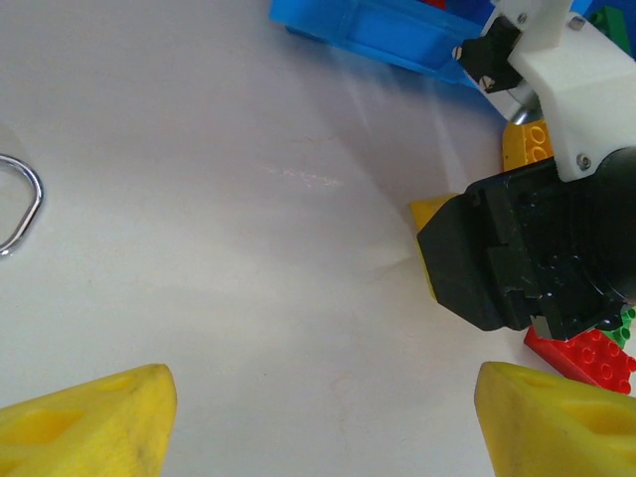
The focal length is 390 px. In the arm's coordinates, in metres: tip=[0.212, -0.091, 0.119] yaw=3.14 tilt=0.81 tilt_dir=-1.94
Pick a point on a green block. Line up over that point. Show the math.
Green block: at (608, 19)
Going straight down, the gripper lands at: (247, 369)
Gap right in the picture ≈ 0.267 m
Gap up in the picture ≈ 0.259 m
Picture right, in the arm's axes = (cos(yaw), sin(yaw)) = (cos(3.14), sin(3.14)) = (-1.000, 0.002)
Picture up, in the arm's axes = (-sin(yaw), cos(yaw)) = (-0.002, -1.000)
Move = gap right × picture right + gap up × picture up = 0.267 × (-1.000, 0.002) + 0.259 × (-0.002, -1.000) = (-0.268, -0.258) m
New position = tip + move = (0.212, -0.091) + (-0.268, -0.258) = (-0.056, -0.349) m
Distance to move = √((-0.268)² + (-0.258)²) = 0.372 m
Lined up already (within 0.02 m)? 0.372 ≥ 0.02, so no
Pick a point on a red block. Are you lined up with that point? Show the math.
Red block: at (590, 358)
Going straight down, the gripper lands at: (247, 369)
Gap right in the picture ≈ 0.200 m
Gap up in the picture ≈ 0.003 m
Picture right, in the arm's axes = (cos(yaw), sin(yaw)) = (cos(3.14), sin(3.14)) = (-1.000, 0.002)
Picture up, in the arm's axes = (-sin(yaw), cos(yaw)) = (-0.002, -1.000)
Move = gap right × picture right + gap up × picture up = 0.200 × (-1.000, 0.002) + 0.003 × (-0.002, -1.000) = (-0.200, -0.003) m
New position = tip + move = (0.212, -0.091) + (-0.200, -0.003) = (0.012, -0.094) m
Distance to move = √((-0.200)² + (-0.003)²) = 0.200 m
Lined up (within 0.02 m)? 0.200 ≥ 0.02, so no
